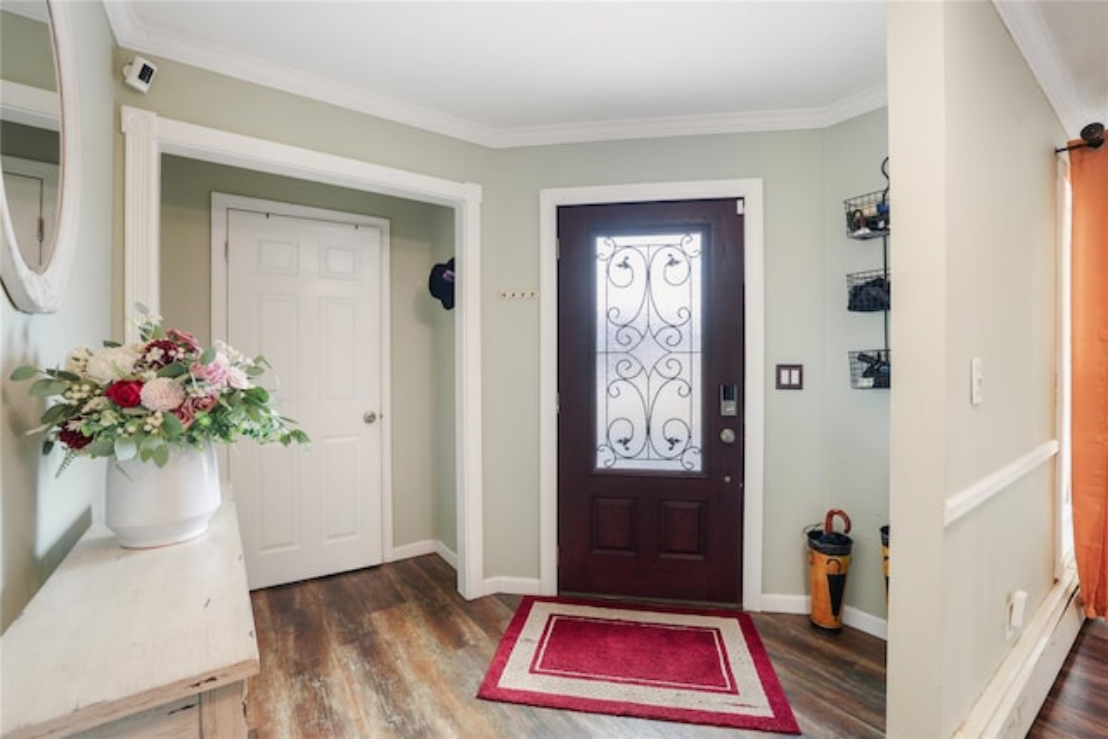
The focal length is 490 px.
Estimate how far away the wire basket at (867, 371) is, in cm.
221.9
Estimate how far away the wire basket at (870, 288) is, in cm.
220.5
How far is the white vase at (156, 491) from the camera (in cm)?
110.5
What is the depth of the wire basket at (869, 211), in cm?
221.9
